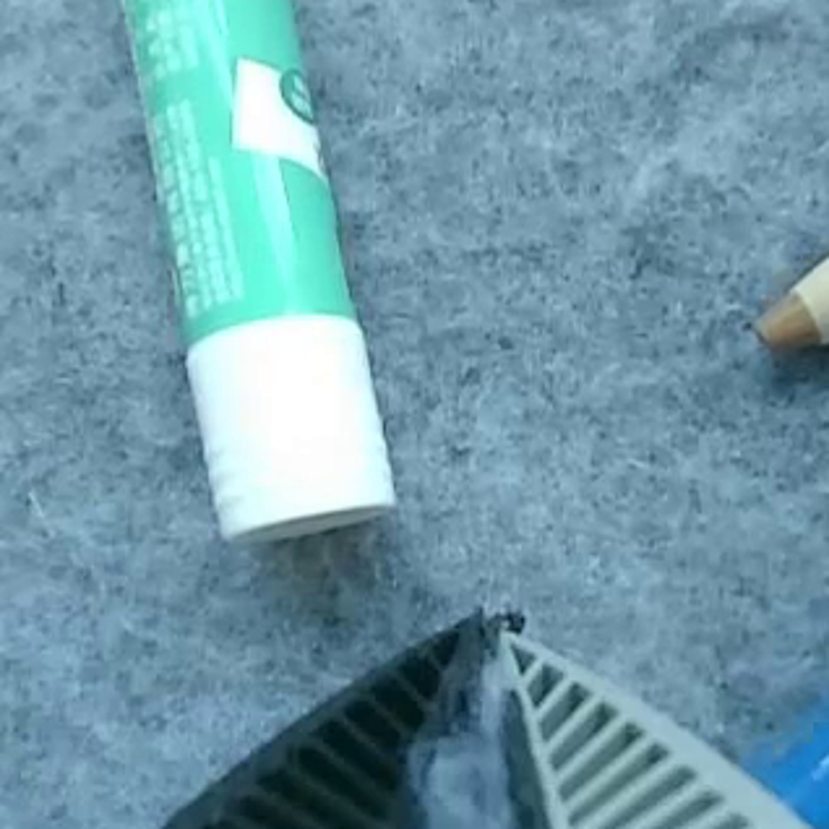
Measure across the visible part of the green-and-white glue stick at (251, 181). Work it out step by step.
True size ≈ 1.8 cm
Endpoints: (161, 199), (322, 167)
Apparent size = sqrt((322 - 161)^2 + (199 - 167)^2) = 164 px
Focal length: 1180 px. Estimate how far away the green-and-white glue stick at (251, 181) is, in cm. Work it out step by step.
Distance = focal length * true size / apparent size = 1180 * 1.8 / 164 = 13.0 cm
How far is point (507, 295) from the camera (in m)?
0.142
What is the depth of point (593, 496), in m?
0.139
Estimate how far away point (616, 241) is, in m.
0.141
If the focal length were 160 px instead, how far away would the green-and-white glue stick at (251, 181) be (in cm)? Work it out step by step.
Distance = focal length * true size / apparent size = 160 * 1.8 / 164 = 1.8 cm
